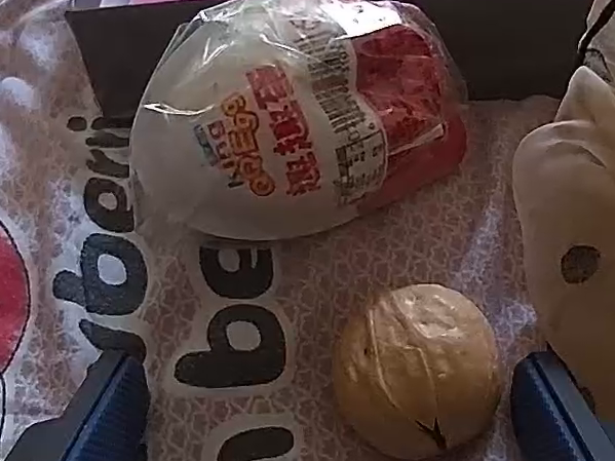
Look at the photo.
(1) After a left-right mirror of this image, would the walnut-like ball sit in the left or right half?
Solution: Left
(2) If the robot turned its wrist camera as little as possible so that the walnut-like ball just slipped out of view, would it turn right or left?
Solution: Left
